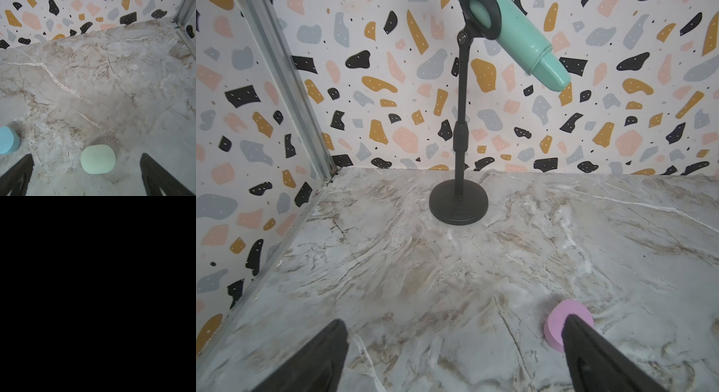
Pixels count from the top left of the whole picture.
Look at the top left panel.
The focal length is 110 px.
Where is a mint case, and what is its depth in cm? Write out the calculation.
Position in the image: (98, 159)
Edges: (80, 161), (115, 157)
Span in the image = √((115 − 80)² + (161 − 157)²) = 35 px
True span ≈ 6.0 cm
Depth = focal length × true span / span in the image = 110 × 6.0 / 35 = 18.9 cm
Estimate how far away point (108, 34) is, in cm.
36.6
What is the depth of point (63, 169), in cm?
20.7
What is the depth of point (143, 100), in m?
0.241
